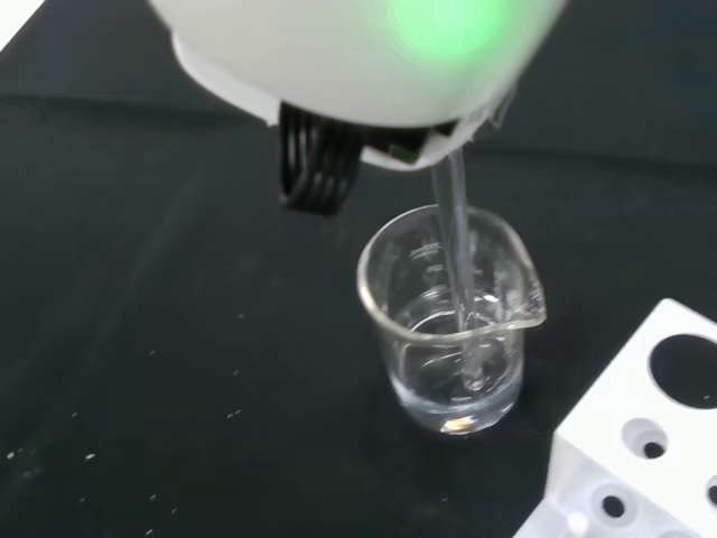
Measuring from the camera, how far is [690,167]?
400 millimetres

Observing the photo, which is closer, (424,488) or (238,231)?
(424,488)

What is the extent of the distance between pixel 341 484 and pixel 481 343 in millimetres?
114

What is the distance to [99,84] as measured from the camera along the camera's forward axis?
54.0 centimetres

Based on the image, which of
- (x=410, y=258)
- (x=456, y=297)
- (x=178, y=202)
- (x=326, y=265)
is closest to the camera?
(x=410, y=258)

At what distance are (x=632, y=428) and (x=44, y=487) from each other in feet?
0.937

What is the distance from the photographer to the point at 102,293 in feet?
1.376

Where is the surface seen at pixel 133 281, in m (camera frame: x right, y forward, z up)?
(-0.139, 0.420, -0.007)

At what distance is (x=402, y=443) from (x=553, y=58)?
0.289m

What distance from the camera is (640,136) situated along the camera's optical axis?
1.379 ft

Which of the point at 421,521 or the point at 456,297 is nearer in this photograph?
the point at 421,521

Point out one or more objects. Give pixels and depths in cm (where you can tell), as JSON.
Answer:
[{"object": "rod", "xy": [458, 281], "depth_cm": 32.7}, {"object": "beaker", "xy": [448, 326]}, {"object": "rack", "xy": [639, 447], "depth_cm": 23.4}]

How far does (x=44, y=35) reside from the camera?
23.33 inches

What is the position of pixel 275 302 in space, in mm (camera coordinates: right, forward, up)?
(-50, 395, -19)

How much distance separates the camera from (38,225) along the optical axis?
461 millimetres

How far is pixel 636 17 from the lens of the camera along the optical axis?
0.482 meters

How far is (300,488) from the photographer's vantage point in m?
0.330

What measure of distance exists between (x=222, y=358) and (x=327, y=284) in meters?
0.072
